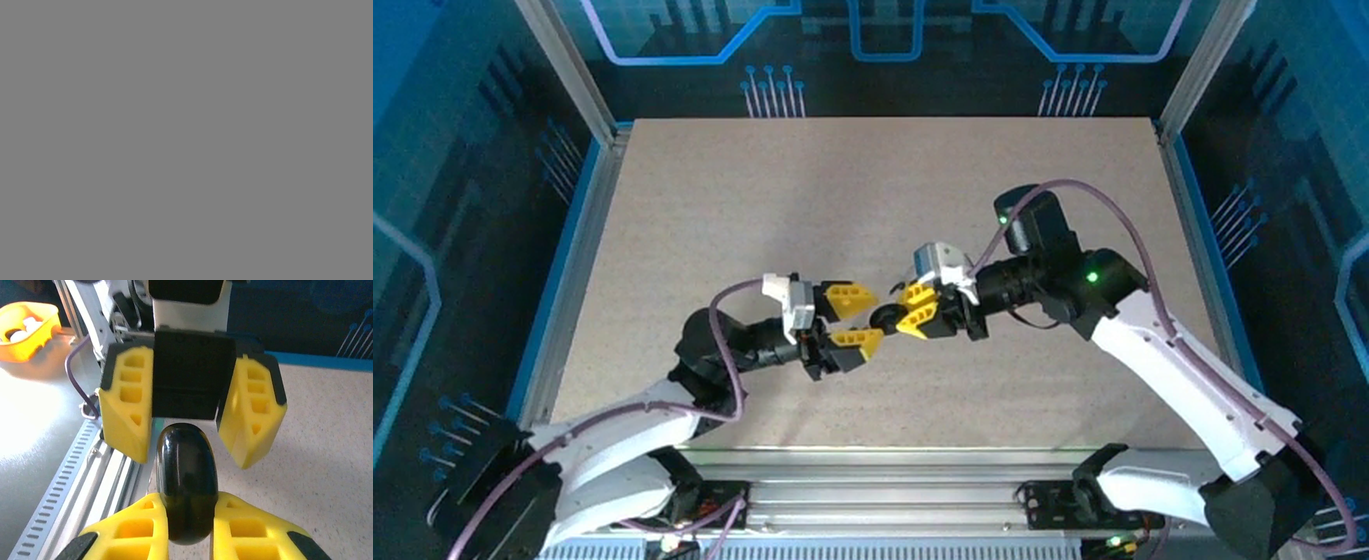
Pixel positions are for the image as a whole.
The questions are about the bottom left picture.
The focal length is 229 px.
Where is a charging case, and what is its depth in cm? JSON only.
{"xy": [185, 473], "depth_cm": 7.7}
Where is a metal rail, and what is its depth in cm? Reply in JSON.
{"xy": [71, 490], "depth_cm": 39.0}
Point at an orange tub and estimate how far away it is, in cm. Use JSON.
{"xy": [26, 321], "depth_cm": 72.5}
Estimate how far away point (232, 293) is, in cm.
61.3
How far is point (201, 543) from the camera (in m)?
0.343
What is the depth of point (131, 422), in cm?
10.5
